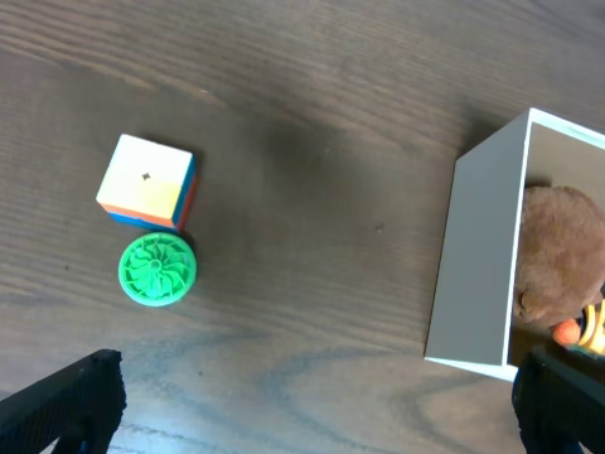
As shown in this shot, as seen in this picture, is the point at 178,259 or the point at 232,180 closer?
the point at 178,259

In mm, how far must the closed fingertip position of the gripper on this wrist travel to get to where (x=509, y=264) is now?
206

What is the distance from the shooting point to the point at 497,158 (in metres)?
0.310

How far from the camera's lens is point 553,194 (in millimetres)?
309

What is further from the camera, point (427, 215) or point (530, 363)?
point (427, 215)

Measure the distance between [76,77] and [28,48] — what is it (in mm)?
44

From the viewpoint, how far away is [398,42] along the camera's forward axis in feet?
1.340

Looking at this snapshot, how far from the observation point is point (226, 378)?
11.89 inches

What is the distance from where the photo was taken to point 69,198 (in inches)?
12.26

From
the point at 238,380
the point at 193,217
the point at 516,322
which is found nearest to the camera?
the point at 238,380

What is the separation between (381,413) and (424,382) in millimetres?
44

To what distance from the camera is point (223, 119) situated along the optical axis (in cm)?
35.1

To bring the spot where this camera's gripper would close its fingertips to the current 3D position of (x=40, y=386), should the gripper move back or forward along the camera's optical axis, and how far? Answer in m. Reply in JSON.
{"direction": "back", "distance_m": 0.021}

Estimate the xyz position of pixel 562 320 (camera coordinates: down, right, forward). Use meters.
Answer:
(0.075, 0.208, 0.318)

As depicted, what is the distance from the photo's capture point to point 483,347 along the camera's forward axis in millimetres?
258

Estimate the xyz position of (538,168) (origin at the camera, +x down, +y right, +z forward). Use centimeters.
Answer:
(-5.0, 20.3, 34.5)

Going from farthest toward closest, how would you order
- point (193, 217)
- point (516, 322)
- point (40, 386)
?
point (516, 322) > point (193, 217) > point (40, 386)

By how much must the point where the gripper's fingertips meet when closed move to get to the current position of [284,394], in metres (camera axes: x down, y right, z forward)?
(0.092, -0.015, 0.212)

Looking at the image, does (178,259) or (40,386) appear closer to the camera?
(40,386)

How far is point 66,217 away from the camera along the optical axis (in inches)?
12.11

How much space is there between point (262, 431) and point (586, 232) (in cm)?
28.0

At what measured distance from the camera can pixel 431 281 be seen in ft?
1.155

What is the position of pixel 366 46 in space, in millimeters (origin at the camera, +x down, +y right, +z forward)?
(-177, 63, 399)

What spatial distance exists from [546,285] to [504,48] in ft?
0.900

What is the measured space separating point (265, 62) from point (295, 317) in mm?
228

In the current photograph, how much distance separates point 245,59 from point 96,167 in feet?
0.517

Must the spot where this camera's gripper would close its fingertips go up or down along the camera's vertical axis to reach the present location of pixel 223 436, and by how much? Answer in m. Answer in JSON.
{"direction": "down", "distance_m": 0.116}
